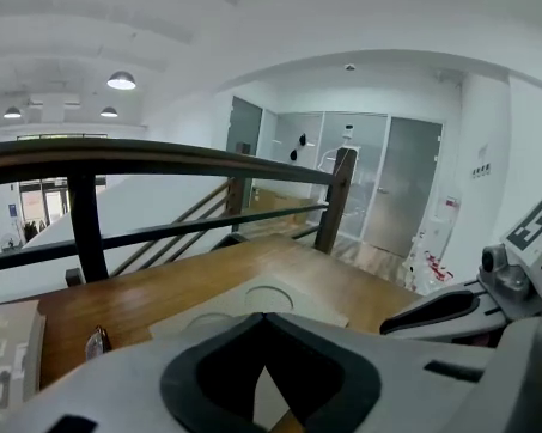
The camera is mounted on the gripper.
Input: Determine whether the spot at pixel 348,208 is positioned at a distance of less than 3 m from the camera.
Output: No.
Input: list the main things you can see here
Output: there's a gripper, a wooden surface, a pale sheet with circles, a dark railing, frosted glass panels, a grey door and some hanging lamps.
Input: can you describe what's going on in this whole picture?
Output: a gripper with dark jaws is over a wooden surface that has a pale flat sheet with round marks on it. behind that there's a dark railing, with white walls and frosted glass panels further back. on the left, the room opens out to an area with hanging lamps.
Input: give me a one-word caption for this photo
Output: indoors
Input: Along the viewing direction, how far away is the spot at pixel 273,291 in m? Roughly is fine. Number only.
Output: 0.3
Input: What's the distance from my viewpoint to the box at 247,305 in m? Roughly is fine. Number only.
Output: 0.3
Input: Please tell me whether the spot at pixel 262,302 or the spot at pixel 217,209 is farther from the camera.
Output: spot at pixel 217,209
